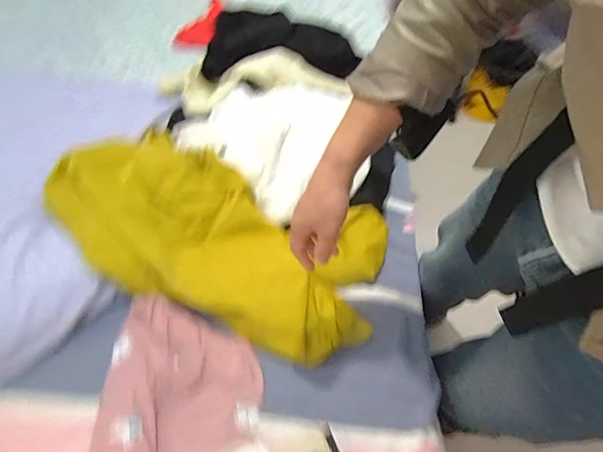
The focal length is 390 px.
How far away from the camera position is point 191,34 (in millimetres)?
1139

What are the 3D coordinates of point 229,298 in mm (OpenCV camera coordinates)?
(-119, 121, 646)

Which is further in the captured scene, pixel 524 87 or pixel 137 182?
pixel 137 182

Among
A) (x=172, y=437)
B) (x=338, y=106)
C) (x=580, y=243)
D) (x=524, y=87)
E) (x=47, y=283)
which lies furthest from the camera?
(x=338, y=106)

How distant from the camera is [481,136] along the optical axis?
124.0 cm

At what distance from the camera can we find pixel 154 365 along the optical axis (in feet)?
2.046

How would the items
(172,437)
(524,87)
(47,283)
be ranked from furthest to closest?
(47,283) > (172,437) > (524,87)

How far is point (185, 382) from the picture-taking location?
2.040ft

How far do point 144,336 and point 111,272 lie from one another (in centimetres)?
12.9

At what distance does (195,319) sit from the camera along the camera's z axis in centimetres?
66.9

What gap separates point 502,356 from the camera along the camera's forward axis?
52.6 cm

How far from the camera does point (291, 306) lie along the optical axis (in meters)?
0.648

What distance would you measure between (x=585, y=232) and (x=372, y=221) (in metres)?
0.441

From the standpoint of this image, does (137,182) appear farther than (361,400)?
Yes

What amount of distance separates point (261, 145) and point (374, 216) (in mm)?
295

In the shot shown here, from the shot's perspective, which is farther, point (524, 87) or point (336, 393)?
point (336, 393)

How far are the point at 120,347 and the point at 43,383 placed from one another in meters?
0.193

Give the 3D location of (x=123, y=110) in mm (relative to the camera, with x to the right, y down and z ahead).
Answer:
(-507, -328, 1103)

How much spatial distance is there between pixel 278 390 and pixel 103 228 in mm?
413

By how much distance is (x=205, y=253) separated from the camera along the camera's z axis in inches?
27.81

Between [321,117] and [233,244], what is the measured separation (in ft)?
1.201

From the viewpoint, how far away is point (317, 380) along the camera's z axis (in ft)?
2.083

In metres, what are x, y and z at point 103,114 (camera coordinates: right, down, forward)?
(-0.552, -0.311, 1.082)
